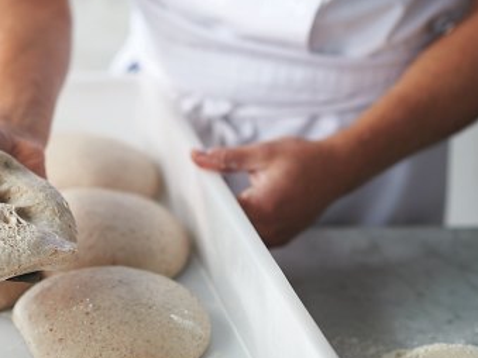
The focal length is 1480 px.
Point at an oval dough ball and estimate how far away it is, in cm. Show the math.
Position in the image: (109, 323)
Edges: (16, 326), (209, 319)
Size in pixels = sqrt((209 - 16)**2 + (326 - 319)**2) = 193 px
Actual size ~ 15.5 cm
Depth = focal length * actual size / size in pixels = 1480 * 15.5 / 193 = 118.9 cm
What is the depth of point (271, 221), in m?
1.357
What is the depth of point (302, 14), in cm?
142.3
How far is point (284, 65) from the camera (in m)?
1.480
